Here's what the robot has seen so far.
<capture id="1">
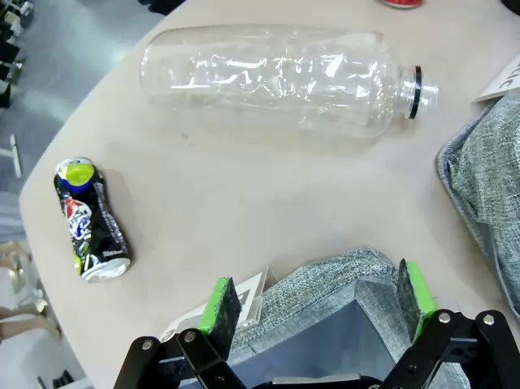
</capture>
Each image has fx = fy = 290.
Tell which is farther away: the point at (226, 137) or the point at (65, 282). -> the point at (65, 282)
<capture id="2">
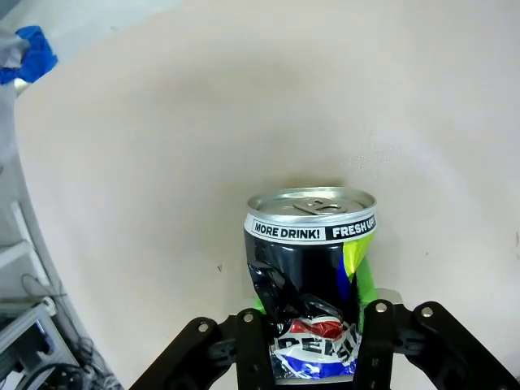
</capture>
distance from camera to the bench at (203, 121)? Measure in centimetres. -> 14.1 cm
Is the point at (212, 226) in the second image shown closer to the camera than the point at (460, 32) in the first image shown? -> yes
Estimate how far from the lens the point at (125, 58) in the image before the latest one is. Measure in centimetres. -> 32.5 cm
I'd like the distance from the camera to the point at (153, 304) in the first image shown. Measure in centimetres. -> 27.7 cm
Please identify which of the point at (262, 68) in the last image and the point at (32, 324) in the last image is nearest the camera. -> the point at (262, 68) in the last image
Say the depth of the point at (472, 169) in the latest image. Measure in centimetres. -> 13.2 cm
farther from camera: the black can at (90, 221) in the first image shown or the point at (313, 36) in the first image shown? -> the black can at (90, 221) in the first image shown
